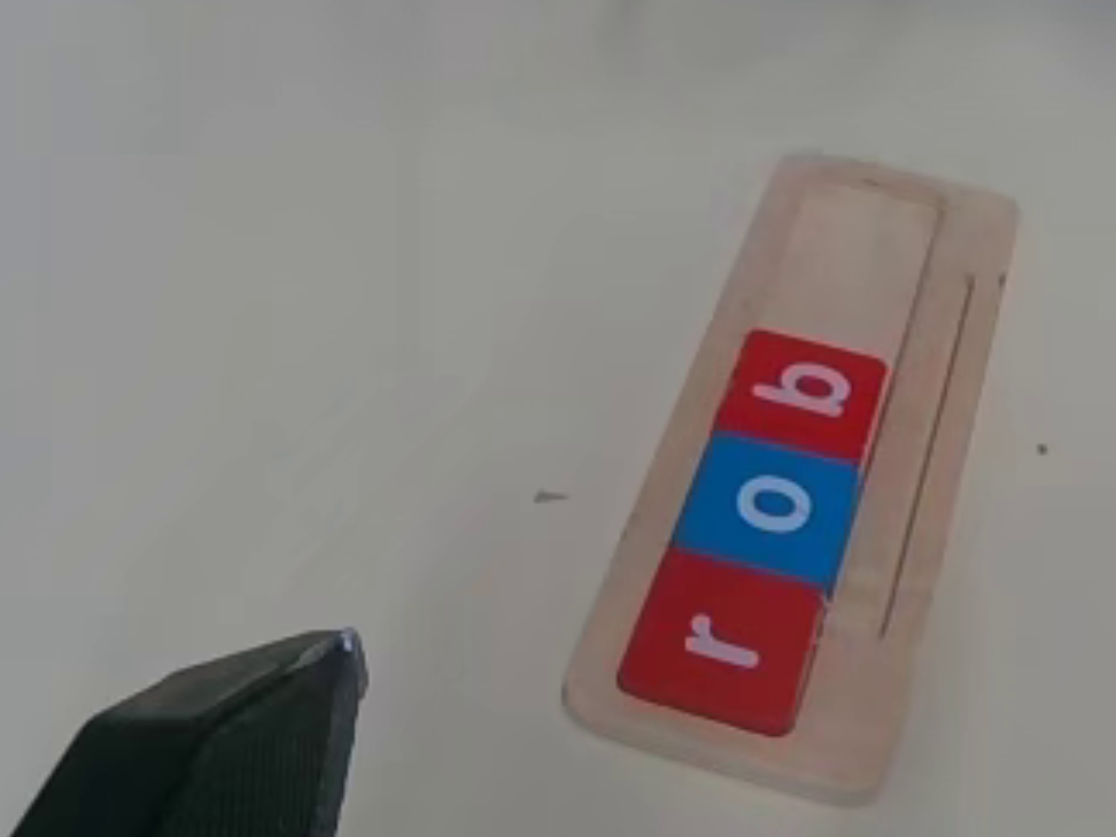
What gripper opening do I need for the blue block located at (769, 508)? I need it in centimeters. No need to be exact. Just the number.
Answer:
3
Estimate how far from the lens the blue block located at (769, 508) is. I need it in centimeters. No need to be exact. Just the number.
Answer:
28
